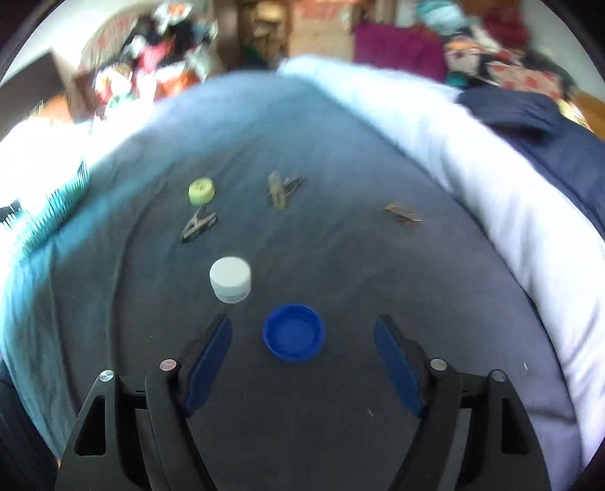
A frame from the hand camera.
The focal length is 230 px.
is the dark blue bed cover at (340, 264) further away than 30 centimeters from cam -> No
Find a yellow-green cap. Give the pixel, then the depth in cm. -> (201, 191), 23 centimeters
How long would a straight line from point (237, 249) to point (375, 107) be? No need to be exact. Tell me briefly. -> roughly 36 centimeters
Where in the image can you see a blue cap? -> (294, 332)
